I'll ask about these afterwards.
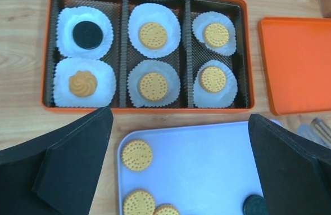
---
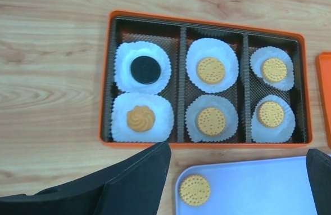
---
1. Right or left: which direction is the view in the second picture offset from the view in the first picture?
Left.
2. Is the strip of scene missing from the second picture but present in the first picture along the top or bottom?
Bottom.
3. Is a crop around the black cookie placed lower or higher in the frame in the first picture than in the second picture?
Higher.
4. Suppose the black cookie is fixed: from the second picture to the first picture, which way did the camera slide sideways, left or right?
Right.
